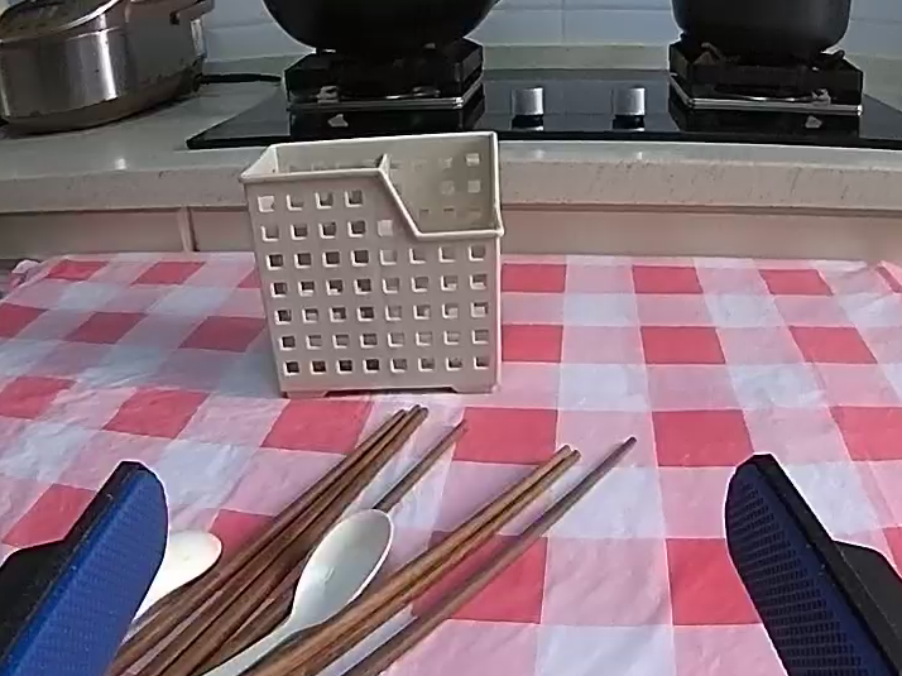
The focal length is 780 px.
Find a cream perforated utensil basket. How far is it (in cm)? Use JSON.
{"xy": [375, 238], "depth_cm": 44.6}
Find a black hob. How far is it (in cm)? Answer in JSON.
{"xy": [628, 106], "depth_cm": 73.6}
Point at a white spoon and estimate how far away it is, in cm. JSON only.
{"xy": [354, 546], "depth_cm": 33.6}
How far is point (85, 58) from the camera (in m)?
0.93
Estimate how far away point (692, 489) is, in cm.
38.3
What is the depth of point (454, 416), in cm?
46.5
